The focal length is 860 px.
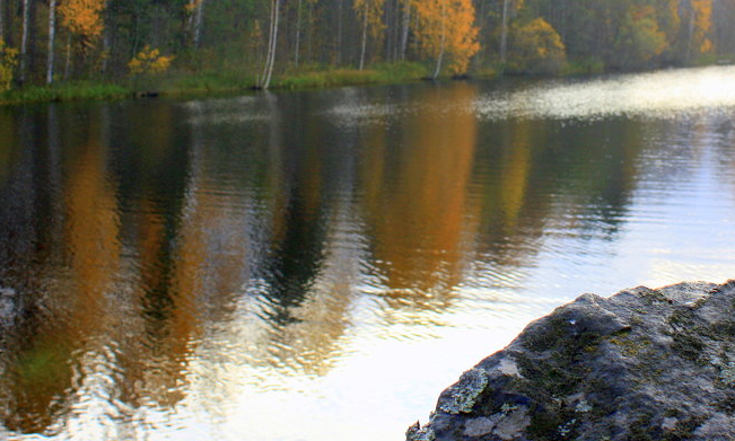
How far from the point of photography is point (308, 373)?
7.64 metres

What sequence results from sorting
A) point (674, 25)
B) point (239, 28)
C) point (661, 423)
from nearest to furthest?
point (661, 423)
point (239, 28)
point (674, 25)

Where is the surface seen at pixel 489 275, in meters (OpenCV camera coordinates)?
(1.46, 0.66, 10.33)

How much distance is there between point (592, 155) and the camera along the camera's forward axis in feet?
64.9

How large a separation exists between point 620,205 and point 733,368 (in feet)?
38.2

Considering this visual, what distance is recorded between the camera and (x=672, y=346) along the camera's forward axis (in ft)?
9.81

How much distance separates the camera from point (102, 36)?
3513 centimetres

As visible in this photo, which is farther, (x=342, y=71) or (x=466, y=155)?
(x=342, y=71)

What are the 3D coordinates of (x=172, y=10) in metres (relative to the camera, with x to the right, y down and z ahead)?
(-8.35, -9.04, 37.33)

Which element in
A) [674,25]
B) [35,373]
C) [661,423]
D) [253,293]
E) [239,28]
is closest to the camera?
[661,423]

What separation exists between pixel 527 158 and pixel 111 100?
62.0ft

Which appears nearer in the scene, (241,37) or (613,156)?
(613,156)

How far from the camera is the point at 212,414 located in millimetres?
6929

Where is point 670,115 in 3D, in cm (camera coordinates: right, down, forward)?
(1021, -352, 2826)

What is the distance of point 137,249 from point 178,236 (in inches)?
31.2

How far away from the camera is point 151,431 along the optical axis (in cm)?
670

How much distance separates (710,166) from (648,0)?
44.6 meters

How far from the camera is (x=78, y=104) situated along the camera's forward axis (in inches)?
1222

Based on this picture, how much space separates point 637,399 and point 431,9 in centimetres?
4449

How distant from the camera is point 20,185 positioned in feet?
53.3

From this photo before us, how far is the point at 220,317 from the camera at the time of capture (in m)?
9.11

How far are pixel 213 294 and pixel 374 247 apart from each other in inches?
104
